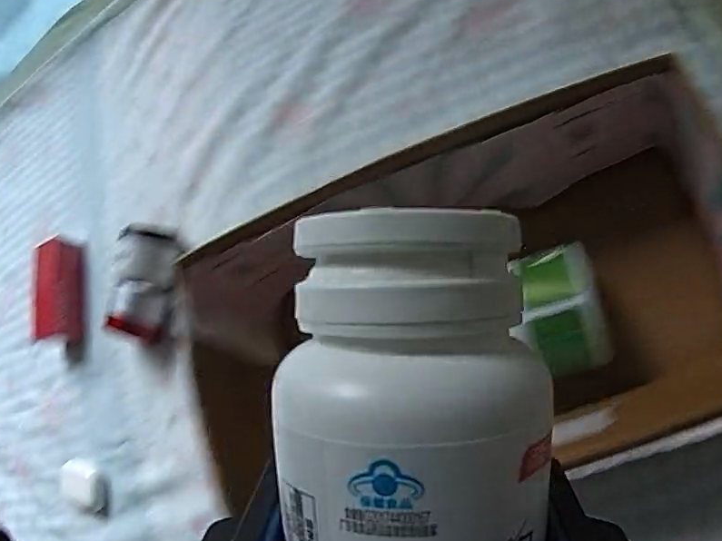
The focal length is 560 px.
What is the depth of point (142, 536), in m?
0.432
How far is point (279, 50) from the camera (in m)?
0.442
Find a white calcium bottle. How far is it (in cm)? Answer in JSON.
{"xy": [411, 414], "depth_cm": 7.7}
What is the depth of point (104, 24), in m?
0.543
